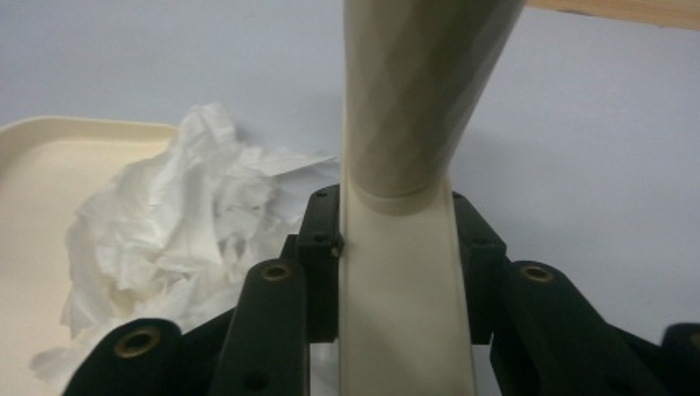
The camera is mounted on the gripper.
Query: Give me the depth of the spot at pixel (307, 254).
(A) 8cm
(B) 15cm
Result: (A) 8cm
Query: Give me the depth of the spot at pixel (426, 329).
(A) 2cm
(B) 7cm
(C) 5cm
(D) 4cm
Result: (B) 7cm
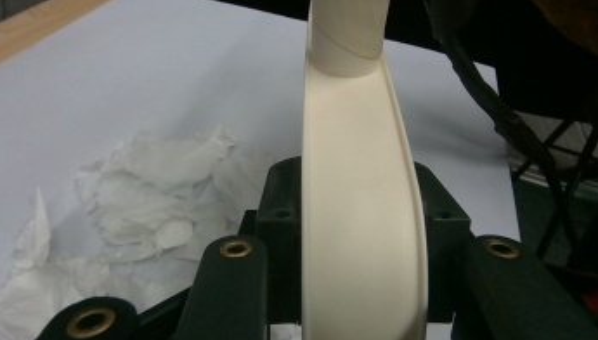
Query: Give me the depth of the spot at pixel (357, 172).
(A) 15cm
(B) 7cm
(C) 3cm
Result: (B) 7cm
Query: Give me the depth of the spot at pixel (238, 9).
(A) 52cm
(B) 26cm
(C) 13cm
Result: (A) 52cm
